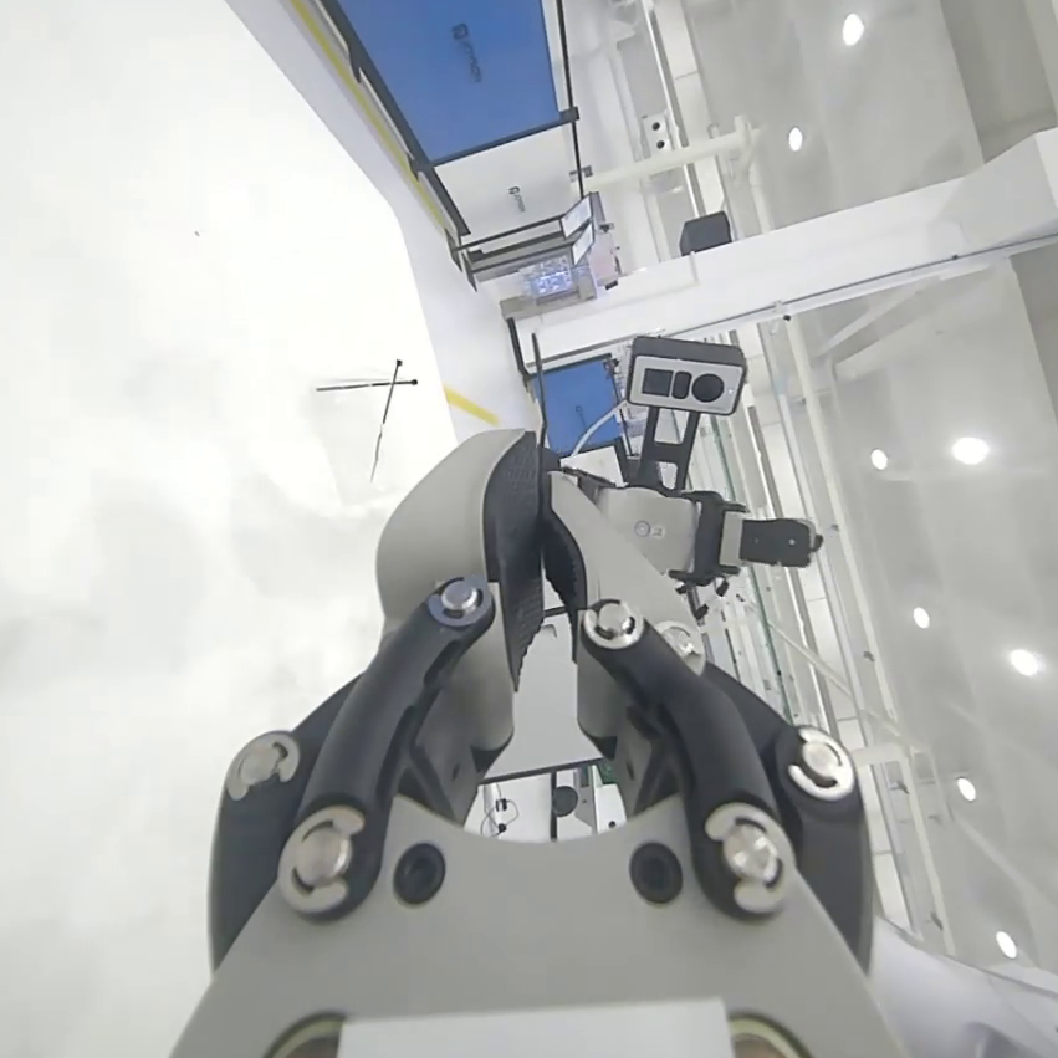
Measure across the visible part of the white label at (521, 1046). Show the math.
Physical size: about 3.5 cm
Edges: (340, 1046), (730, 1046)
Size in pixels = 730 - 340 = 390 px
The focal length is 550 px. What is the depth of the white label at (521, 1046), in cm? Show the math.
Depth = focal length * physical size / size in pixels = 550 * 3.5 / 390 = 4.9 cm
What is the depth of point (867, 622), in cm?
494.2
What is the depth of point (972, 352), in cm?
374.8
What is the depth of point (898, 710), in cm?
487.3
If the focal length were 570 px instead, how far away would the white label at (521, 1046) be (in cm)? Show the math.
Depth = focal length * physical size / size in pixels = 570 * 3.5 / 390 = 5.1 cm
